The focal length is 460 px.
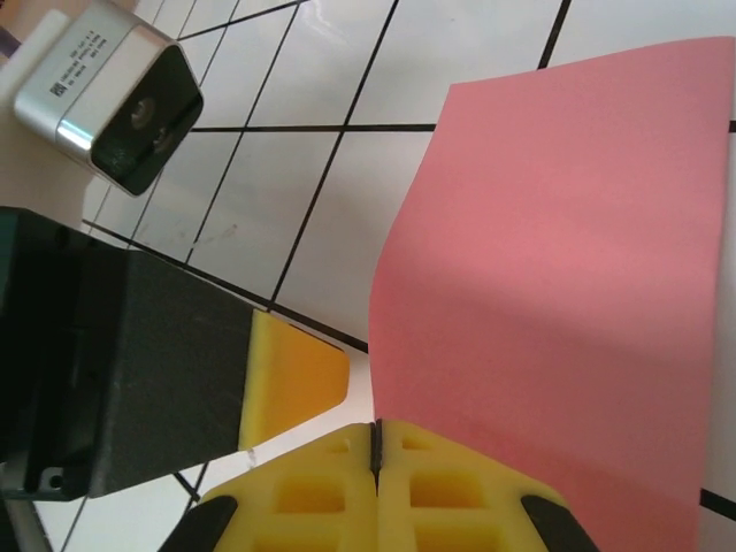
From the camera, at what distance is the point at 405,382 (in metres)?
0.168

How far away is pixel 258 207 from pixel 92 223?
26.0 centimetres

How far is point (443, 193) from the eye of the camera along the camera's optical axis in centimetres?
18.6

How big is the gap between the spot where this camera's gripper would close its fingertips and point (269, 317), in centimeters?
4.5

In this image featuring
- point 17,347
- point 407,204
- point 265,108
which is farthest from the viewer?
point 265,108

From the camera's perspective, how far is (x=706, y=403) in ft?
0.375

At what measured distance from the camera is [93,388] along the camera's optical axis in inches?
4.44

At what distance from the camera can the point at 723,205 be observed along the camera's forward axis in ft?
0.410

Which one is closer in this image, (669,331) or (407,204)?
(669,331)

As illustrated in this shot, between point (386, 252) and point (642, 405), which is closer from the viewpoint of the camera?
point (642, 405)

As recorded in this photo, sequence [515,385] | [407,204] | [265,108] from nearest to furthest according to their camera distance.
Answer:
[515,385] → [407,204] → [265,108]

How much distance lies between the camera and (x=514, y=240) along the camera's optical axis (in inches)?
6.32

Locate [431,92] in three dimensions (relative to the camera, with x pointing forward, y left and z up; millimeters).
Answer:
(208, -30, 87)

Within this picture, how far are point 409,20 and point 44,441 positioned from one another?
23.7 centimetres

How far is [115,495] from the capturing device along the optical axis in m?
0.266

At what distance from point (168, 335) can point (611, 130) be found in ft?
0.495

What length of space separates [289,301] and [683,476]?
0.546 ft

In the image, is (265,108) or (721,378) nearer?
(721,378)

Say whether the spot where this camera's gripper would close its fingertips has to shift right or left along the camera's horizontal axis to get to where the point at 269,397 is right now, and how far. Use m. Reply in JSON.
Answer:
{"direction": "left", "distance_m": 0.027}

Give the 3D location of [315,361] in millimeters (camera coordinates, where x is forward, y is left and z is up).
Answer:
(130, 15, -23)

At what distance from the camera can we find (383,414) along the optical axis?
170mm

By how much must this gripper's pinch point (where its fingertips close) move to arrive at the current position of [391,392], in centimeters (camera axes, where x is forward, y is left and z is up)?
(7.7, -0.7, -0.7)

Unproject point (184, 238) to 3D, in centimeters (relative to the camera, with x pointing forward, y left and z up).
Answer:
(31.0, 12.5, 2.9)

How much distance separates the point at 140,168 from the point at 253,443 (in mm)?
97

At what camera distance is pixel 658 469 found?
11.6cm

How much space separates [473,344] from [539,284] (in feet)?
0.098

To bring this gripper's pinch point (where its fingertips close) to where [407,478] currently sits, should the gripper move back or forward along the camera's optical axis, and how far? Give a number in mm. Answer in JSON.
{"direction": "back", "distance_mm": 24}
